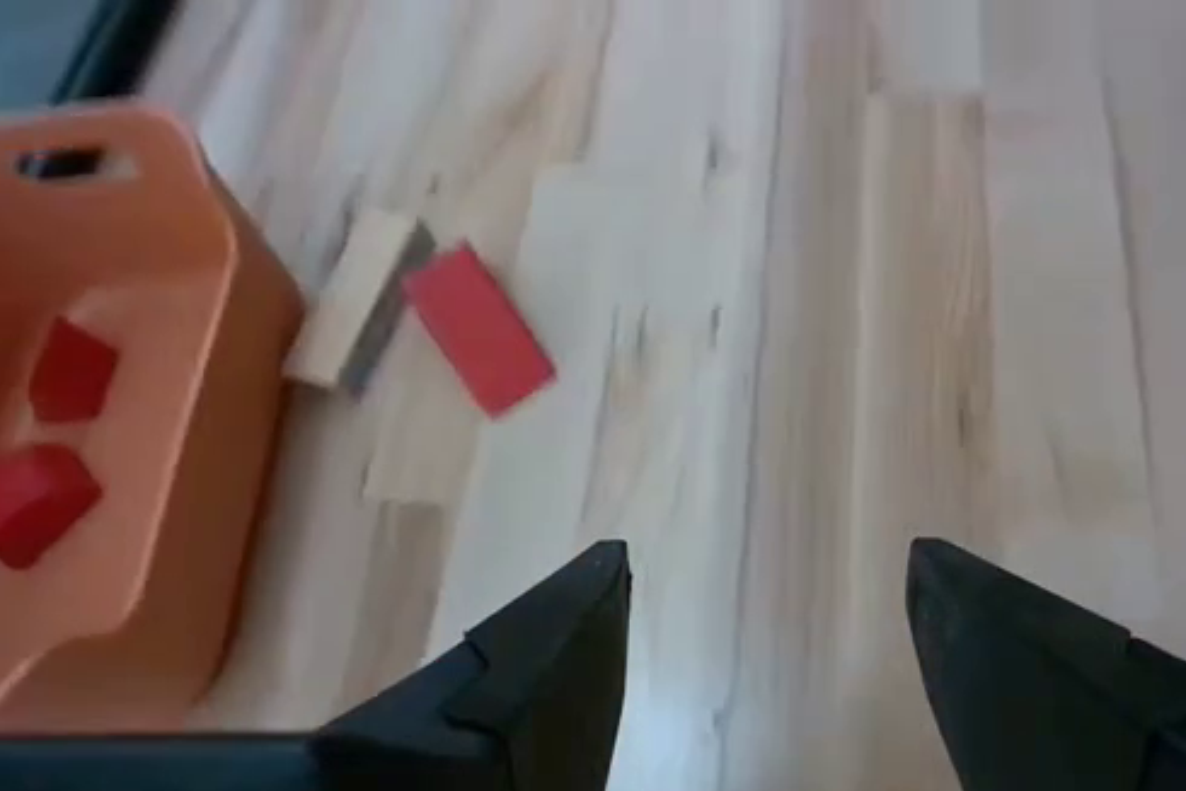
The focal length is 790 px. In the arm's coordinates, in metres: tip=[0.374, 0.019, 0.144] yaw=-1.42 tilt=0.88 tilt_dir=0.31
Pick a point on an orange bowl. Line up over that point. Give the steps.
Orange bowl: pixel (156, 364)
Going straight down, the gripper lands at: (819, 735)
Gap right in the picture ≈ -0.250 m
Gap up in the picture ≈ 0.143 m
Picture right, in the arm's axes = (cos(yaw), sin(yaw)) = (cos(-1.42), sin(-1.42)) = (0.150, -0.989)
Picture up, in the arm's axes = (-sin(yaw), cos(yaw)) = (0.989, 0.150)
Move = gap right · picture right + gap up · picture up = -0.250 · (0.150, -0.989) + 0.143 · (0.989, 0.150) = (0.104, 0.269) m
Goal = tip + move = (0.374, 0.019) + (0.104, 0.269) = (0.478, 0.288) m
Length of the move = √(0.104² + 0.269²) = 0.288 m
Lined up before moving (within 0.02 m)? 0.288 ≥ 0.02, so no
